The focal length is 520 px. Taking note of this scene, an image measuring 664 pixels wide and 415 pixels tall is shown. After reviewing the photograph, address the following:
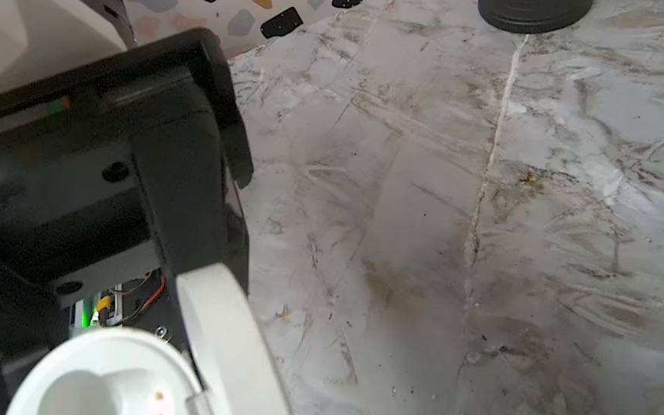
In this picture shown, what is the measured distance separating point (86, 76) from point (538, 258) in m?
0.34

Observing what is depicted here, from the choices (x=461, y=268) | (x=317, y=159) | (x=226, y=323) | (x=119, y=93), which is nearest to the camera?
(x=226, y=323)

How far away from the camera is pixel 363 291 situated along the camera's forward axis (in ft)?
1.31

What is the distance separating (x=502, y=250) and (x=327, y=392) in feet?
0.52

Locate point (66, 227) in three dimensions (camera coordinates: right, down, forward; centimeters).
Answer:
(-7.2, 0.5, 13.6)

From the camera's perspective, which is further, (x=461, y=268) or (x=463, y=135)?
(x=463, y=135)

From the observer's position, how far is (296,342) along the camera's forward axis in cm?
38.5

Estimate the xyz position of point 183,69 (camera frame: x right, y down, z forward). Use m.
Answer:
(-0.039, -0.034, 0.132)

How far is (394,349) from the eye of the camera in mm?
368

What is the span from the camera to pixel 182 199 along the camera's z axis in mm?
119

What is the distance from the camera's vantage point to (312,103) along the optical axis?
1.777ft

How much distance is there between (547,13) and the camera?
1.715 feet

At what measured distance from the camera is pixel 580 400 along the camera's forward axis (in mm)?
327

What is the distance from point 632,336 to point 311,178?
268 millimetres

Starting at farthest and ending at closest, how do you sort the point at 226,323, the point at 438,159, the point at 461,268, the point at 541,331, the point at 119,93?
the point at 438,159 > the point at 461,268 > the point at 541,331 > the point at 119,93 > the point at 226,323

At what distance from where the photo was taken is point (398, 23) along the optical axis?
23.39 inches

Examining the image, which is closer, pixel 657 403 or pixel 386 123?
pixel 657 403

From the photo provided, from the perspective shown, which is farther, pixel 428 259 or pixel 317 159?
pixel 317 159

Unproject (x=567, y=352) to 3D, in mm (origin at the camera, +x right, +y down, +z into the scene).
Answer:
(147, 84, 344)

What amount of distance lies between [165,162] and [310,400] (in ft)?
0.90

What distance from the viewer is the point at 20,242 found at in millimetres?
132

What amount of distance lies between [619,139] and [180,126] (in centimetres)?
41.1

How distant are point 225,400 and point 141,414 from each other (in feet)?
0.12
